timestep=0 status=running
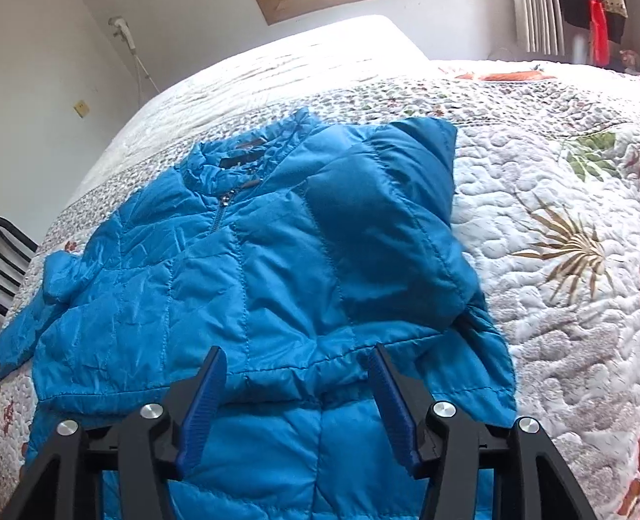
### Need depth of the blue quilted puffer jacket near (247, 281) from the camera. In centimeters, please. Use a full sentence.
In this image, the depth of the blue quilted puffer jacket near (247, 281) is roughly 20.5cm.

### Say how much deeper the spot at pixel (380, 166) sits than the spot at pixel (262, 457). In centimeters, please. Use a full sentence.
Behind the spot at pixel (262, 457), at a greater camera distance, sits the spot at pixel (380, 166), by 5.4cm.

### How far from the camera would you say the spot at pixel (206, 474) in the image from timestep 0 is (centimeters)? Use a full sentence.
Seen from the camera, the spot at pixel (206, 474) in the image from timestep 0 lies at a depth of 13.1cm.

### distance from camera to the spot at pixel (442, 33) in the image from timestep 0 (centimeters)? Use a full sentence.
The spot at pixel (442, 33) in the image from timestep 0 appears at a camera distance of 128.8cm.

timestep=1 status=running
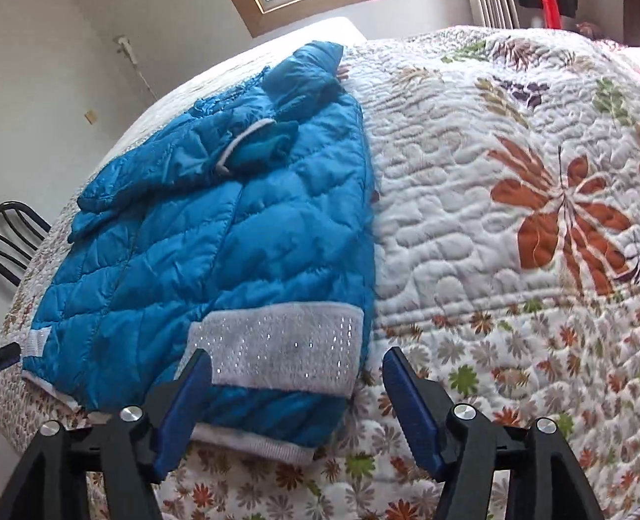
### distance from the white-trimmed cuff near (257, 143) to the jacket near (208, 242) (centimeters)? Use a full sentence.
The white-trimmed cuff near (257, 143) and the jacket near (208, 242) are 10.7cm apart.

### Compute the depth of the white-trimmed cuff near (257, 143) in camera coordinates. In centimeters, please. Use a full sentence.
Along the camera's viewing axis, the white-trimmed cuff near (257, 143) is 25.2cm out.

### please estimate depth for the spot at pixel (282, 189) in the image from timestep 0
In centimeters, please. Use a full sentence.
The z-distance from the camera to the spot at pixel (282, 189) in the image from timestep 0 is 28.7cm.

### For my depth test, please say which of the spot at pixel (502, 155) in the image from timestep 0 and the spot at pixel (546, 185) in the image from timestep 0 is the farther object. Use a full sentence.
Of the spot at pixel (502, 155) in the image from timestep 0 and the spot at pixel (546, 185) in the image from timestep 0, the one with the larger depth is the spot at pixel (502, 155) in the image from timestep 0.

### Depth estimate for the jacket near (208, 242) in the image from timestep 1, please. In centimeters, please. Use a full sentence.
The jacket near (208, 242) in the image from timestep 1 appears at a camera distance of 20.2cm.

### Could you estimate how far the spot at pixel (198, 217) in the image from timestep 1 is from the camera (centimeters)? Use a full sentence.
By my estimate, the spot at pixel (198, 217) in the image from timestep 1 is 22.7cm from the camera.

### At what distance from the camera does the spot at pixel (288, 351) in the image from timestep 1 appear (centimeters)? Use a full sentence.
From where the picture was taken, the spot at pixel (288, 351) in the image from timestep 1 is about 12.5cm away.

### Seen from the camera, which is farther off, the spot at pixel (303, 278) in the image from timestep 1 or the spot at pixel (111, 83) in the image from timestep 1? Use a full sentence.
Given the spot at pixel (303, 278) in the image from timestep 1 and the spot at pixel (111, 83) in the image from timestep 1, the farther one from the lens is the spot at pixel (111, 83) in the image from timestep 1.

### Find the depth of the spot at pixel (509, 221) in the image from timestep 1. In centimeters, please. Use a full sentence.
Along the camera's viewing axis, the spot at pixel (509, 221) in the image from timestep 1 is 16.2cm out.

